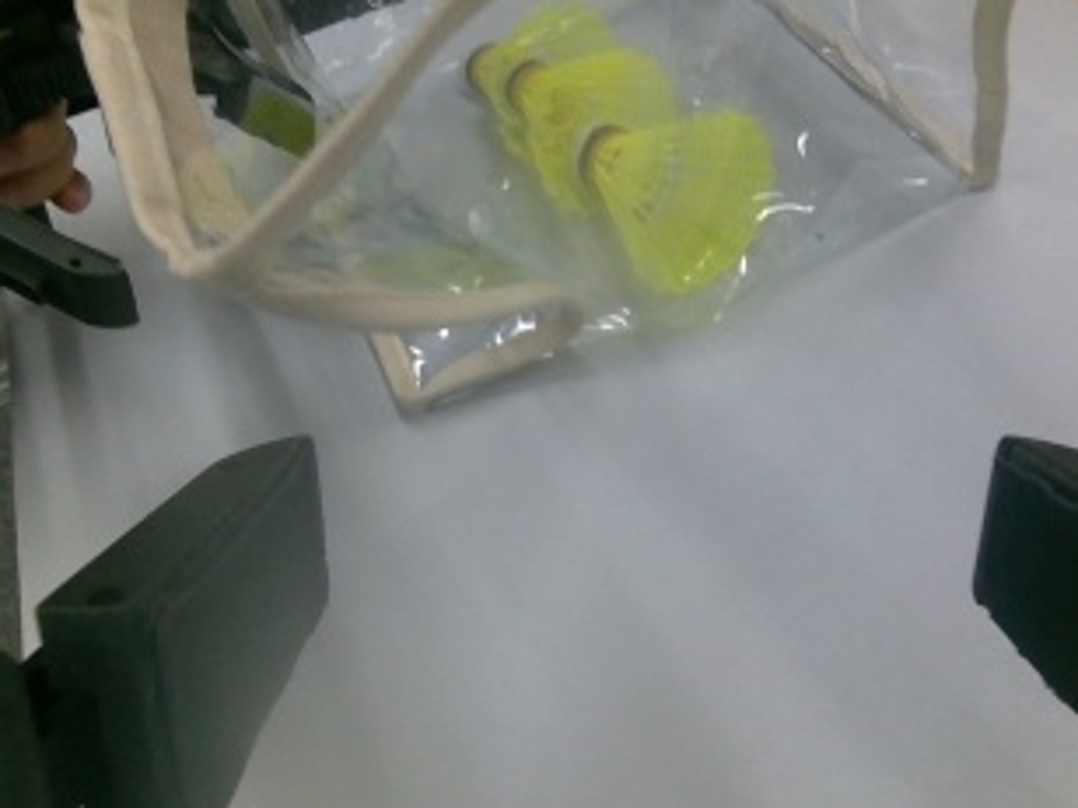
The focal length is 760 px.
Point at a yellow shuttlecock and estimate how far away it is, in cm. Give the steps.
Position in the image: (680, 176)
Endpoints: (669, 123), (697, 288)
Apparent size = √((697 - 669)² + (288 - 123)²) = 167 px
Actual size ≈ 6.7 cm
Depth = focal length · actual size / apparent size = 760 · 6.7 / 167 = 30.5 cm
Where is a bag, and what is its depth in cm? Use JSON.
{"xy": [495, 183], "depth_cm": 33.1}
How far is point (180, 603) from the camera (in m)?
0.062
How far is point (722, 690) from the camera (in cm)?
21.0
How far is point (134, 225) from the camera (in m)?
0.346
